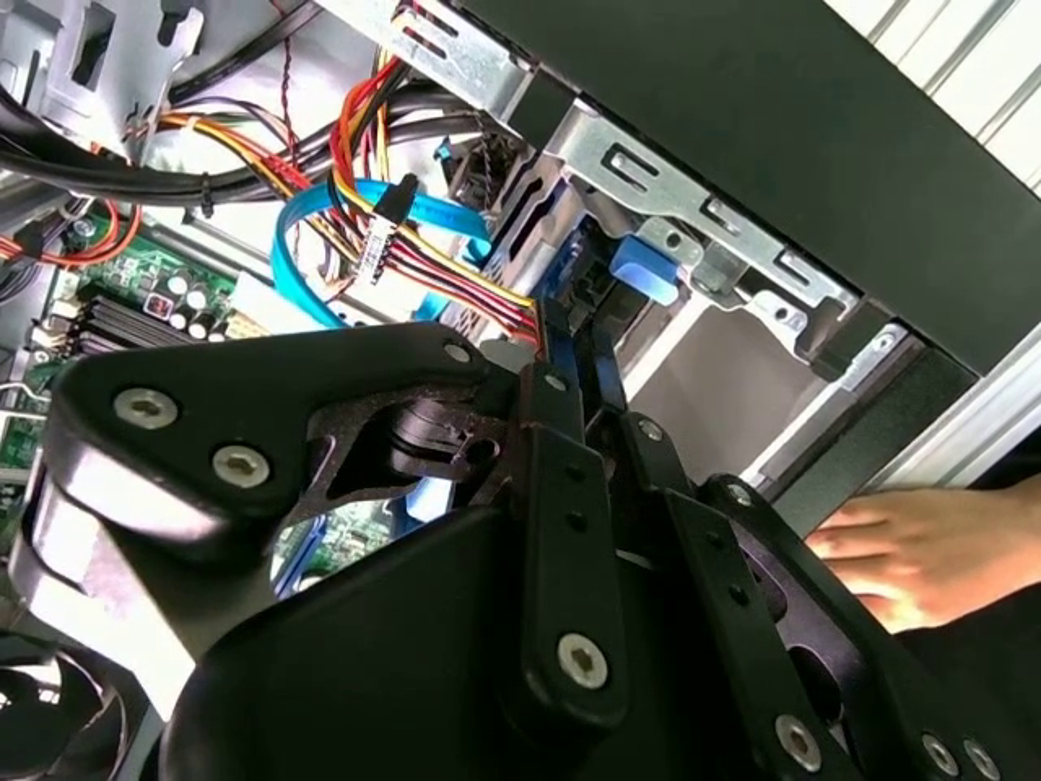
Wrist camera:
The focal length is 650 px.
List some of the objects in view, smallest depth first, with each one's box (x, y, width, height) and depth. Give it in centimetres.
1. black cable bundle: [0, 3, 481, 205]; 18.4 cm
2. black cable bundle: [169, 2, 153, 105]; 26.5 cm
3. multicolored power cable: [0, 202, 142, 65]; 26.8 cm
4. green motherboard: [0, 238, 390, 336]; 38.3 cm

